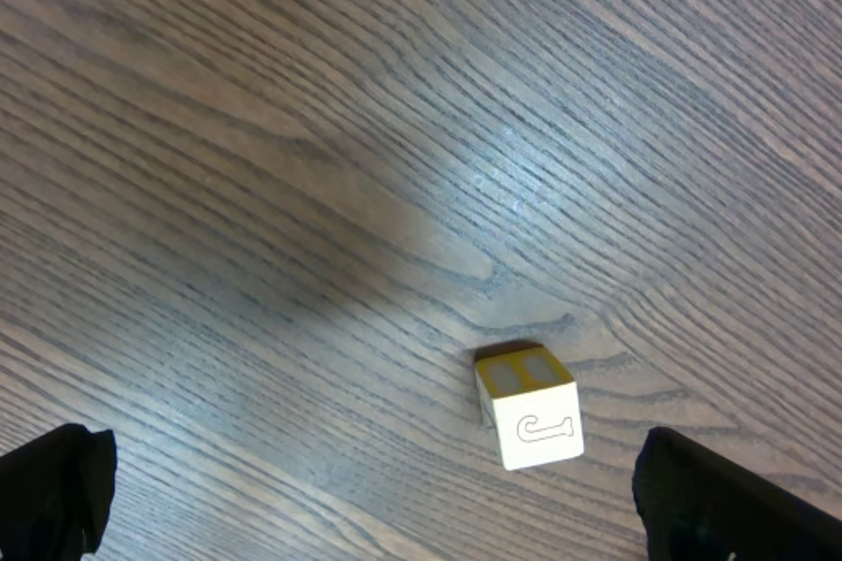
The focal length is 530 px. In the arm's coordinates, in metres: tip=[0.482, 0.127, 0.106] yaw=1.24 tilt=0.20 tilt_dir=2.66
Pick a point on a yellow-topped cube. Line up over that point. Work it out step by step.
Yellow-topped cube: at (529, 403)
Going straight down, the gripper lands at: (345, 286)
Gap right in the image: about 0.063 m
Gap up in the image: about -0.033 m
Image right, in the arm's axes = (cos(yaw), sin(yaw)) = (cos(1.24), sin(1.24)) = (0.325, 0.946)
Image up, in the arm's axes = (-sin(yaw), cos(yaw)) = (-0.946, 0.325)
Move = gap right * image right + gap up * image up = 0.063 * (0.325, 0.946) + (-0.033) * (-0.946, 0.325) = (0.052, 0.049) m
New position = tip + move = (0.482, 0.127) + (0.052, 0.049) = (0.534, 0.176) m
Length of the move = sqrt(0.052^2 + 0.049^2) = 0.071 m
Lined up to begin with (within 0.02 m)? 0.071 >= 0.02, so no
